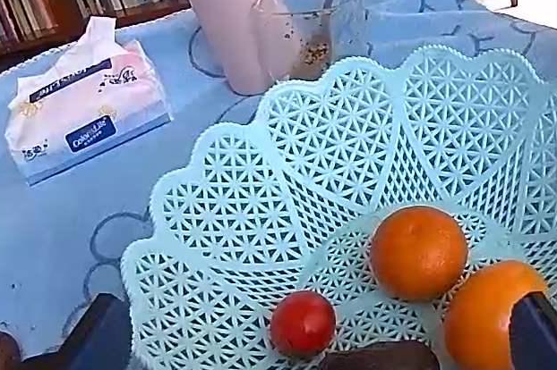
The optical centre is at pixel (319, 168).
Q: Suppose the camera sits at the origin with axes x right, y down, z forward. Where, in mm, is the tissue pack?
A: (-164, -29, 379)
